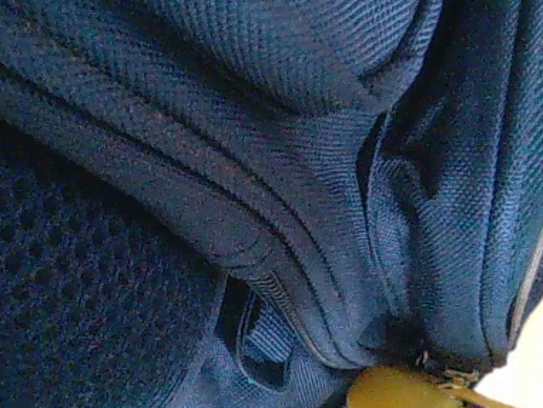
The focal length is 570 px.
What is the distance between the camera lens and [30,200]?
0.062m

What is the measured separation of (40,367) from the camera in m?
0.066

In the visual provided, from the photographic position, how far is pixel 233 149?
0.076m

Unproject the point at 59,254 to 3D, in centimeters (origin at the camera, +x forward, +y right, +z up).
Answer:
(6.5, -2.6, -0.6)

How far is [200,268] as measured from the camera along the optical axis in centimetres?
8.8

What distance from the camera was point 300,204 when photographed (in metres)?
0.092

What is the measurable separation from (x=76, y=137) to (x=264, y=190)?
3.1cm

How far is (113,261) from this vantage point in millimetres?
73

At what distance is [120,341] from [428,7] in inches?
2.56

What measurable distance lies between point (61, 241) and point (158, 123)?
0.060 ft

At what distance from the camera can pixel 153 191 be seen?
71 millimetres

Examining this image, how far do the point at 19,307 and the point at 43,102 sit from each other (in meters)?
0.024

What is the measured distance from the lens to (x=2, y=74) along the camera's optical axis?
5.3 centimetres

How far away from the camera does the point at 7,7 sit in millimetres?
51

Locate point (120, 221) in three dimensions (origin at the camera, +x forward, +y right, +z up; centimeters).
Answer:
(7.4, -2.0, -0.2)

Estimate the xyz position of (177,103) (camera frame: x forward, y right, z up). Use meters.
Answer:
(0.067, -0.011, 0.012)
